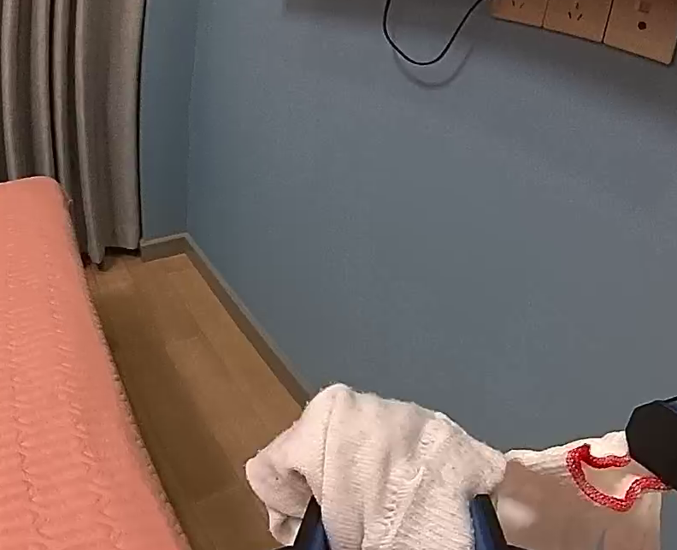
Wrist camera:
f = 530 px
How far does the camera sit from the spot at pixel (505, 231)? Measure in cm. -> Estimated at 66.1 centimetres.
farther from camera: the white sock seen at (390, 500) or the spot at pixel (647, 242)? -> That would be the spot at pixel (647, 242).
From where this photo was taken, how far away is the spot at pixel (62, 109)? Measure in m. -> Depth: 1.398 metres.
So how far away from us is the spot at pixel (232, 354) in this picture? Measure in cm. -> 140.6 centimetres, roughly.
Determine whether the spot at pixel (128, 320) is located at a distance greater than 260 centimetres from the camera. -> No.
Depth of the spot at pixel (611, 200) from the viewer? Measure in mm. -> Roughly 522 millimetres.
